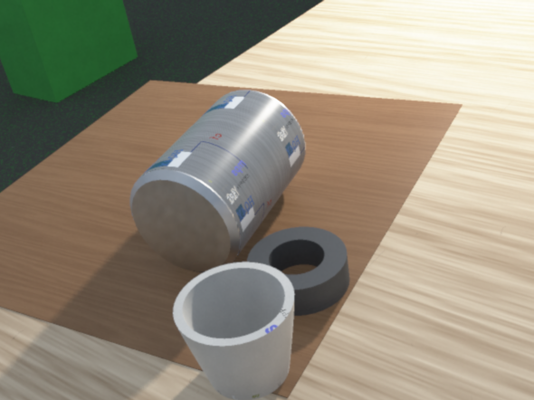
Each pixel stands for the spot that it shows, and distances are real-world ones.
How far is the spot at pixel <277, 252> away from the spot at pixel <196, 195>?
around 61 mm
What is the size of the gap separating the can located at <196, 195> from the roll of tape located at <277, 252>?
around 5 mm
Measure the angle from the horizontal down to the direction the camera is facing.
around 33°
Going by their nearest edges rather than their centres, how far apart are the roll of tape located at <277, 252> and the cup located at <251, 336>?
around 16 mm
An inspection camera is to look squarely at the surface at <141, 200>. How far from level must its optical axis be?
around 0°
